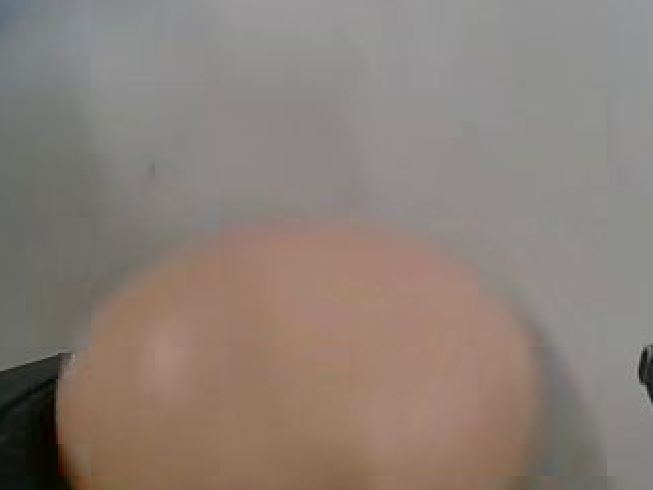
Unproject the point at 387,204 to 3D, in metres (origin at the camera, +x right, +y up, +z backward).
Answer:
(0.010, 0.006, -0.129)

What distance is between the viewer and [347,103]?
14.4cm

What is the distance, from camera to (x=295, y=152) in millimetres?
135

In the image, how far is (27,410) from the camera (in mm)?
75

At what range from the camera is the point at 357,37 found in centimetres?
15.6

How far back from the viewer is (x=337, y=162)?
13.4 cm

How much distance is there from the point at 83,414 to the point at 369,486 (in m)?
0.029

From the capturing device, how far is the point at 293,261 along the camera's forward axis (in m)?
0.086

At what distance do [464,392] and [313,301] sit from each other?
18 millimetres

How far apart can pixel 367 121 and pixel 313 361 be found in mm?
74

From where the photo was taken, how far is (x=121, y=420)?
7.5cm

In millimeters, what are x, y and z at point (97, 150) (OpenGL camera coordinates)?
(-37, 15, -130)

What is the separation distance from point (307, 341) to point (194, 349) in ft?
0.035

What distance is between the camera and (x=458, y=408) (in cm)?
8.0

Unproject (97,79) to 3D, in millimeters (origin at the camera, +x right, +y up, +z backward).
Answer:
(-39, 28, -138)

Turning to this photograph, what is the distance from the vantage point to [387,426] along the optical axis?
74 mm

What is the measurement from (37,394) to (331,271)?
0.106 feet

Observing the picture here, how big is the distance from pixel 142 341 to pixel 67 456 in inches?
0.57
